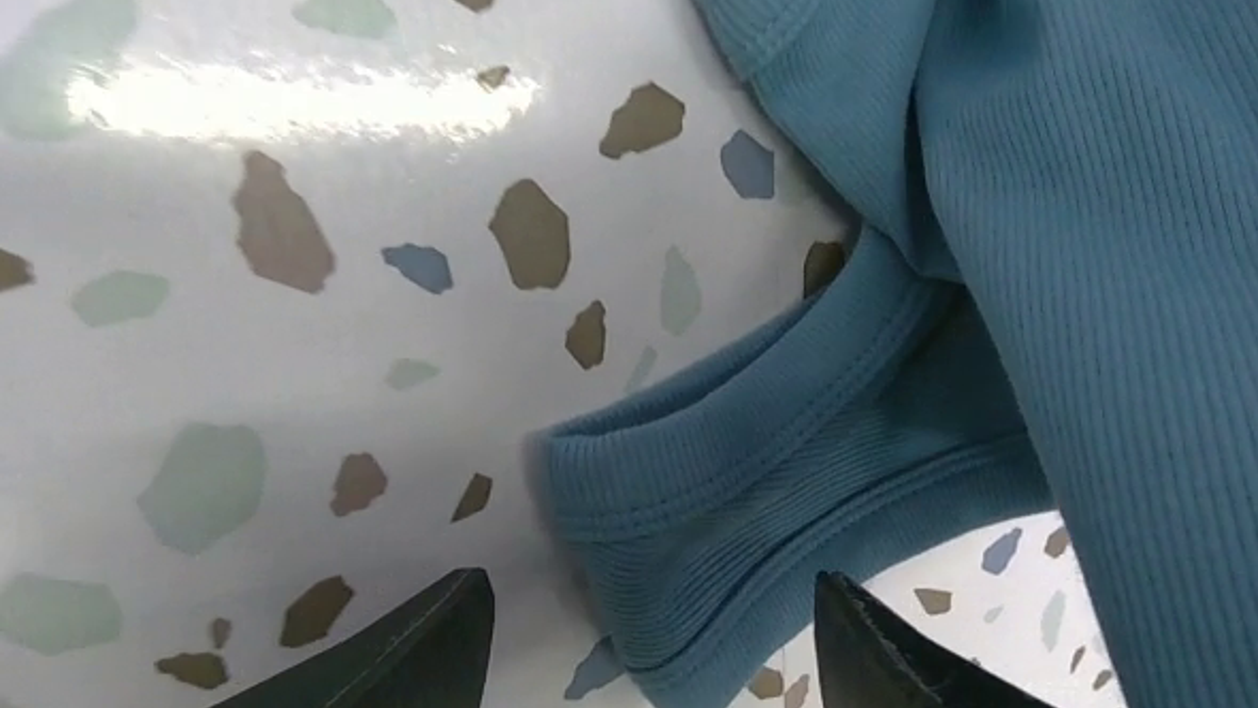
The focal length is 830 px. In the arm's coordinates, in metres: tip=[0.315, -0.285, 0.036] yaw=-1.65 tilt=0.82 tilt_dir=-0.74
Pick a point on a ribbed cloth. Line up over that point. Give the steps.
Ribbed cloth: at (1124, 154)
Going straight down, the gripper lands at: (601, 557)
Offset right in the image ≈ 0.068 m
Offset up in the image ≈ 0.075 m
Image right, in the arm's axes = (cos(yaw), sin(yaw)) = (cos(-1.65), sin(-1.65)) = (-0.079, -0.997)
Image up, in the arm's axes = (-sin(yaw), cos(yaw)) = (0.997, -0.079)
Move = offset right × image right + offset up × image up = 0.068 × (-0.079, -0.997) + 0.075 × (0.997, -0.079) = (0.069, -0.074) m
New position = tip + move = (0.315, -0.285) + (0.069, -0.074) = (0.384, -0.359) m
Length of the move = √(0.069² + (-0.074)²) = 0.101 m
Lined up before the move (within 0.02 m)? 0.101 ≥ 0.02, so no
